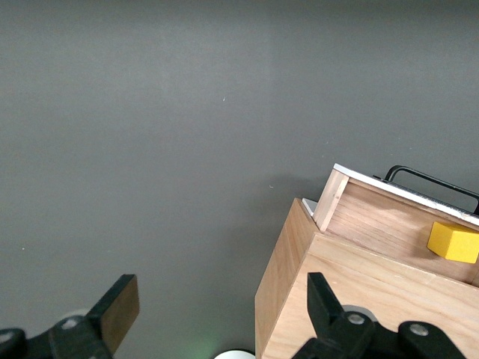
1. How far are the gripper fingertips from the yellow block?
About 0.449 m.
